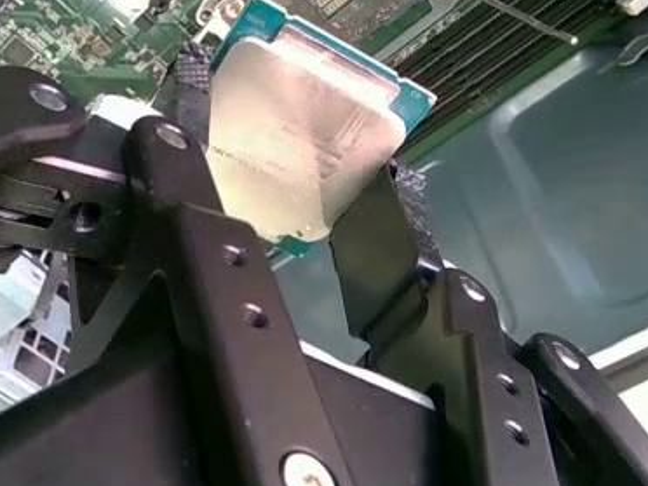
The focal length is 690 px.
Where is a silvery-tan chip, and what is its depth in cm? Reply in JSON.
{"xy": [309, 126], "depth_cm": 14.5}
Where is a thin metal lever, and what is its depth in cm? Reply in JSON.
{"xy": [514, 9], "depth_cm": 28.6}
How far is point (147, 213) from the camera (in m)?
0.096
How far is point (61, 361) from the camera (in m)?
0.341
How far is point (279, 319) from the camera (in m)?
0.081
